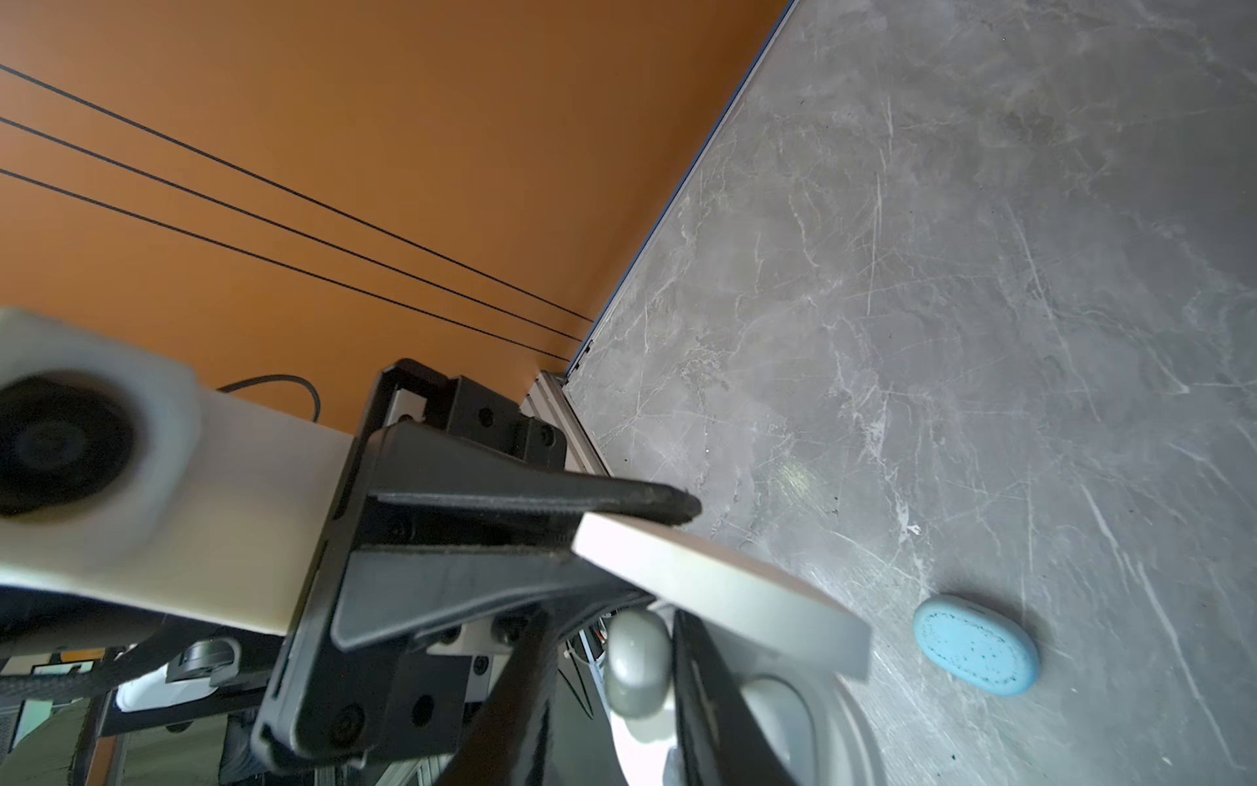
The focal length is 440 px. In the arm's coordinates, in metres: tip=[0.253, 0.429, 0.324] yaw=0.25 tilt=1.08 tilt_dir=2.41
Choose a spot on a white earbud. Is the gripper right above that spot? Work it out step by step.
White earbud: pixel (639, 670)
Where the gripper would land: (612, 631)
Offset right in the picture ≈ 0.005 m
Offset up in the picture ≈ -0.006 m
Picture right, in the arm's axes = (cos(yaw), sin(yaw)) = (cos(0.25), sin(0.25)) = (0.969, 0.247)
Picture up, in the arm's axes = (-sin(yaw), cos(yaw)) = (-0.247, 0.969)
Move = offset right × picture right + offset up × picture up = 0.005 × (0.969, 0.247) + (-0.006) × (-0.247, 0.969) = (0.006, -0.005) m
Target = tip + move = (0.253, 0.429) + (0.006, -0.005) = (0.259, 0.424) m
Length of the move = √(0.006² + (-0.005)²) = 0.008 m
Lined up (within 0.02 m)? 0.008 < 0.02, so yes
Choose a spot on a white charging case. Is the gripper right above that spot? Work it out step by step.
White charging case: pixel (734, 587)
Where the gripper would land: (612, 631)
Offset right in the picture ≈ 0.038 m
Offset up in the picture ≈ 0.011 m
Picture right, in the arm's axes = (cos(yaw), sin(yaw)) = (cos(0.25), sin(0.25)) = (0.969, 0.247)
Picture up, in the arm's axes = (-sin(yaw), cos(yaw)) = (-0.247, 0.969)
Move = offset right × picture right + offset up × picture up = 0.038 × (0.969, 0.247) + 0.011 × (-0.247, 0.969) = (0.034, 0.020) m
Target = tip + move = (0.253, 0.429) + (0.034, 0.020) = (0.287, 0.449) m
Length of the move = √(0.034² + 0.020²) = 0.039 m
Lined up (within 0.02 m)? 0.039 ≥ 0.02, so no
